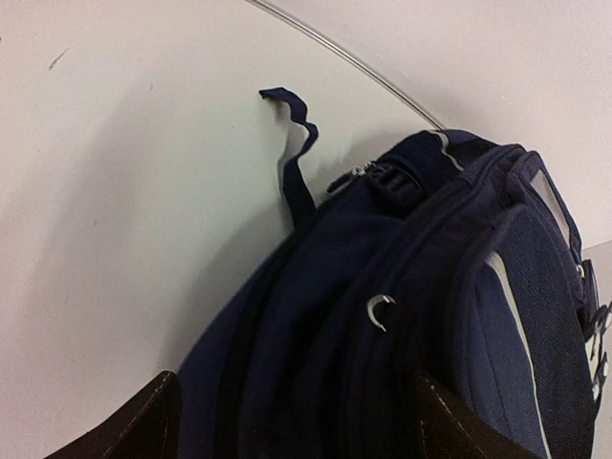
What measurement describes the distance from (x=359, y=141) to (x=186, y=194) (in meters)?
0.182

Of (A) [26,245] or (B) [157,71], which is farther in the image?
(B) [157,71]

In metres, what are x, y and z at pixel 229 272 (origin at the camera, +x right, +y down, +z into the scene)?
(-0.044, 0.031, 0.206)

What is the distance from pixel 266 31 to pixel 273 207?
0.206 meters

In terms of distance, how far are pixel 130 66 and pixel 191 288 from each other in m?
0.178

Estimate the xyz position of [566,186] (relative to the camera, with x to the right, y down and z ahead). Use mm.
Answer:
(494, -67, 455)

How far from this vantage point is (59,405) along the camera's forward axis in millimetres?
127

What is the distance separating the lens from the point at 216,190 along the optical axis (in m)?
0.220

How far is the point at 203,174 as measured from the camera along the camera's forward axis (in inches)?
8.61

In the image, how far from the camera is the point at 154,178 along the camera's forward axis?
0.655 ft

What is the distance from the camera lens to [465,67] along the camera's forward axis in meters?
0.347

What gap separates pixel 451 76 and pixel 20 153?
0.460 metres

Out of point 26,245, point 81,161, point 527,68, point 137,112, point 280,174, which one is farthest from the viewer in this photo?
point 527,68

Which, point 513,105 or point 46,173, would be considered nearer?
point 46,173

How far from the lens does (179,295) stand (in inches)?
7.30

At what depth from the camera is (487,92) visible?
0.366m

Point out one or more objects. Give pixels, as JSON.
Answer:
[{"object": "small silver zipper ring", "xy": [380, 311]}]

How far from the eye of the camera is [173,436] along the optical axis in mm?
81
